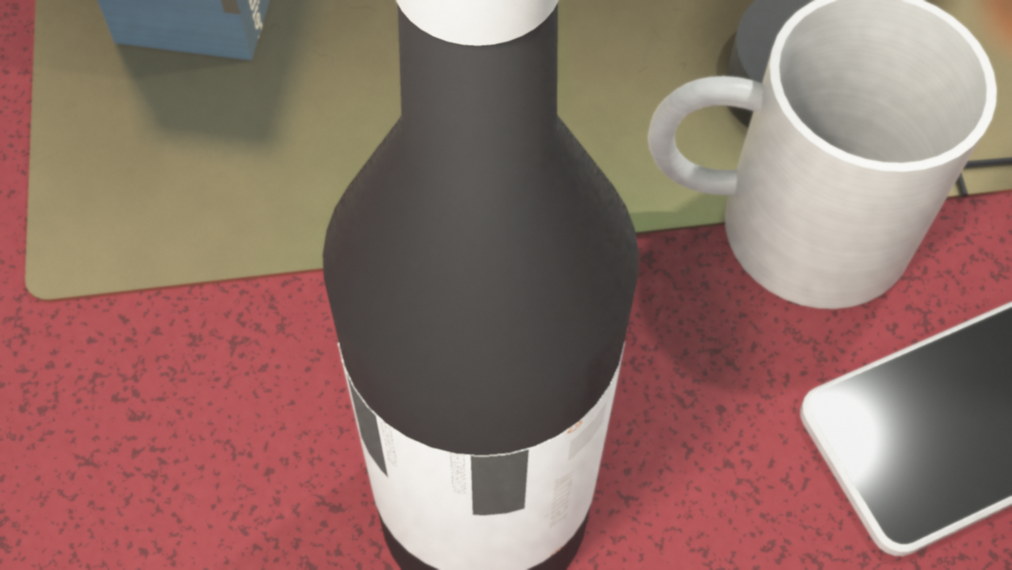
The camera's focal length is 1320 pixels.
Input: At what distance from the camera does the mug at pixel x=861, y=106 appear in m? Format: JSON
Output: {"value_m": 0.520}
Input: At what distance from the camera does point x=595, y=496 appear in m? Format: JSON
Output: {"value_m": 0.483}
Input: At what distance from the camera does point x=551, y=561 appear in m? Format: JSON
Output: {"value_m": 0.439}
